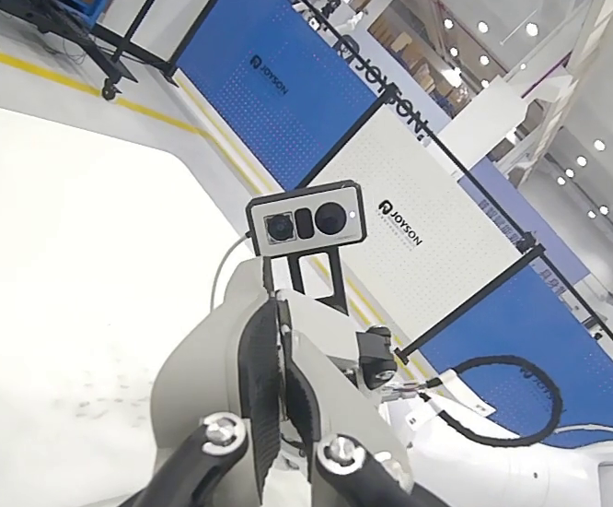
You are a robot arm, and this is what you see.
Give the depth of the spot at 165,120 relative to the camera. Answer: Maybe 120.8 in.
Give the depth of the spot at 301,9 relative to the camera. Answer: Maybe 134.6 in.
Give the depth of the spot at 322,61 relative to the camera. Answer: Maybe 132.6 in.
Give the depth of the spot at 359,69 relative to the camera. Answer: Maybe 131.3 in.
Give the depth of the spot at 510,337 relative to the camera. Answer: Maybe 117.9 in.
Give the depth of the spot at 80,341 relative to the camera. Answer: Maybe 13.8 in.
